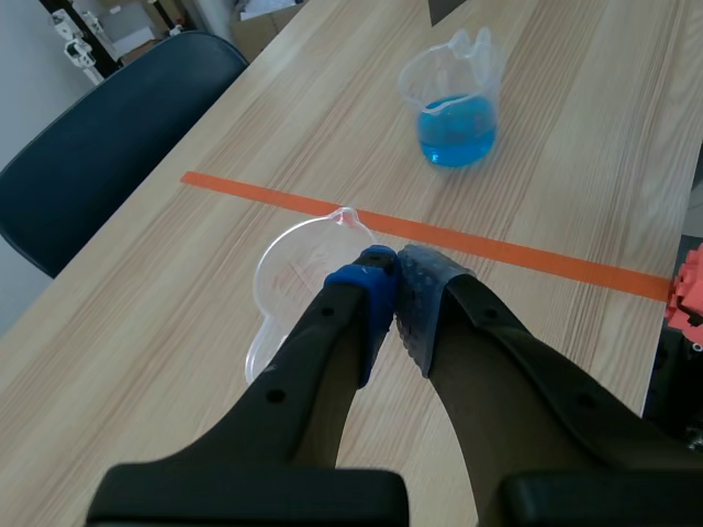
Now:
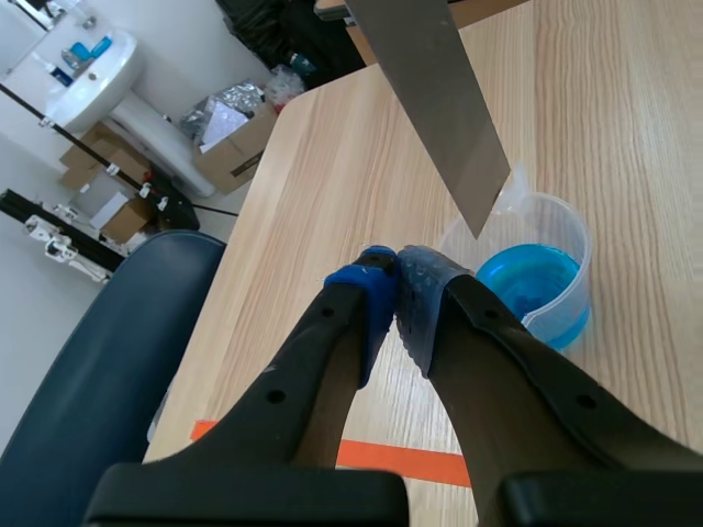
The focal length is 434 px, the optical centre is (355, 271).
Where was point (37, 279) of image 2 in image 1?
[48, 75]
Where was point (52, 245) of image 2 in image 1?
[72, 45]
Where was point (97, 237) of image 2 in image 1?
[115, 60]
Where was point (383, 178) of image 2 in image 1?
[394, 45]
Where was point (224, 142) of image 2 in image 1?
[265, 17]
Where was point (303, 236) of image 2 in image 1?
[316, 71]
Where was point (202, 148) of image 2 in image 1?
[242, 15]
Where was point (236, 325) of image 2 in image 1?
[240, 118]
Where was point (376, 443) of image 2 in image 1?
[318, 200]
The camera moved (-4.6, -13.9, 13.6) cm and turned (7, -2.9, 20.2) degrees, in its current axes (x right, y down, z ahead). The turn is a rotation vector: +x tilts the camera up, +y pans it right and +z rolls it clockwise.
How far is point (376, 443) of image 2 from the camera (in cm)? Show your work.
Match in image 1: (318, 200)
Lens distortion: small
Without the rotation = (318, 200) rotated by (-7, 2.9, -20.2) degrees = (327, 266)
Disparity in y = 266 - 443 = -177 px
Pixels from centre = 266 - 271 = -5 px
Depth = (focal length · move down - pixels from centre · move ahead) / disparity = (434 · (-13.9) - (-5) · 13.6) / (-177) = (-6032.6 - (-68)) / (-177) = -5964.6 / (-177) = 33.7 cm
